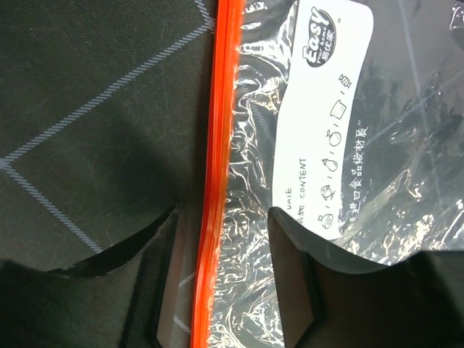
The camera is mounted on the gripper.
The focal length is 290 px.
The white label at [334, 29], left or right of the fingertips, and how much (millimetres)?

right: 58 millimetres

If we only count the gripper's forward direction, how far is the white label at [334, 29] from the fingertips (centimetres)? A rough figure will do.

7 centimetres

